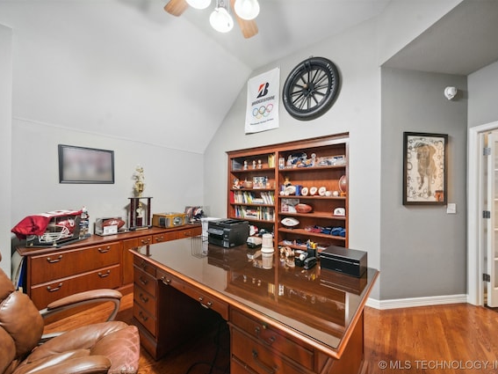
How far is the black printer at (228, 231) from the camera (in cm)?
201.0
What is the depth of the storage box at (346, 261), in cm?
137.7
